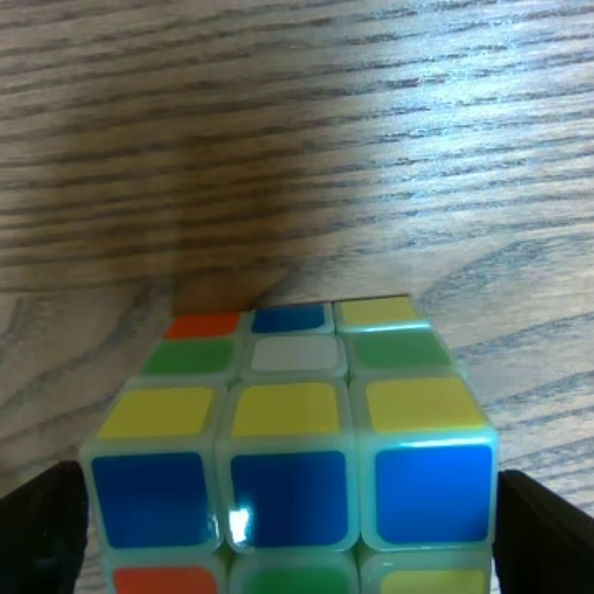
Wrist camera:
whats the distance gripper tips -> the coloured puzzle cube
3.0 cm
